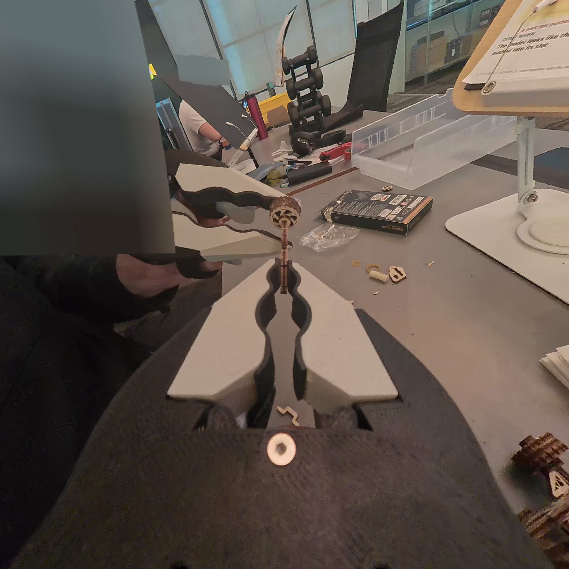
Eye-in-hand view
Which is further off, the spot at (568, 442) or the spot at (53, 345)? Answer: spot at (53, 345)
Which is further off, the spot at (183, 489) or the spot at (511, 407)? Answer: spot at (511, 407)
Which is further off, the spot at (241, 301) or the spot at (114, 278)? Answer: spot at (114, 278)
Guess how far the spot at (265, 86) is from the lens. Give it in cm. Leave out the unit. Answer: 425.1
